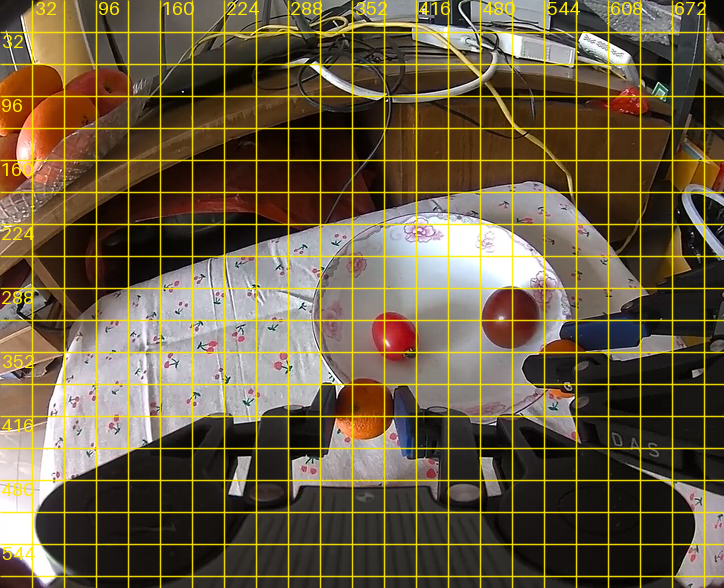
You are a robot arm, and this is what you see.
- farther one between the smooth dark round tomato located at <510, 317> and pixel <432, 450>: the smooth dark round tomato located at <510, 317>
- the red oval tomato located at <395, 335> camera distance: 21.5 centimetres
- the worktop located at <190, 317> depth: 27.0 centimetres
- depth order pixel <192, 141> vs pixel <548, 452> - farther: pixel <192, 141>
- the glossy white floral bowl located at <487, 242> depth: 26.5 centimetres
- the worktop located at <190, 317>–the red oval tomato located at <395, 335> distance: 18.1 centimetres
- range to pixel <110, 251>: 30.4 centimetres
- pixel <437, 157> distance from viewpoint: 29.8 centimetres
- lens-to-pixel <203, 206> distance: 29.8 centimetres
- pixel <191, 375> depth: 23.8 centimetres
